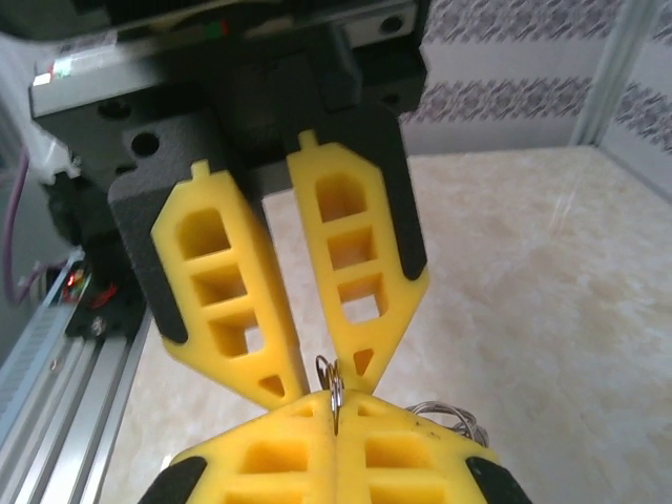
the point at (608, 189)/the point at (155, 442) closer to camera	The point at (155, 442).
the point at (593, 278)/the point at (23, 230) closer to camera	The point at (593, 278).
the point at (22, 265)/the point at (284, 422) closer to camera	The point at (284, 422).
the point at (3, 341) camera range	41.6 cm.
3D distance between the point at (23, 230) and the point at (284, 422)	64.3 cm.
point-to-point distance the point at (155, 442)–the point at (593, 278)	48.8 cm.
